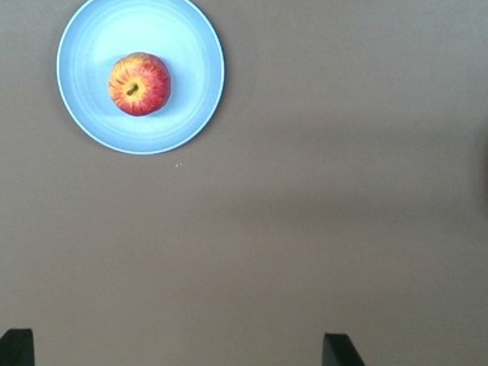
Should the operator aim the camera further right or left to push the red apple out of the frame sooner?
Right

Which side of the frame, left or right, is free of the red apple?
Right

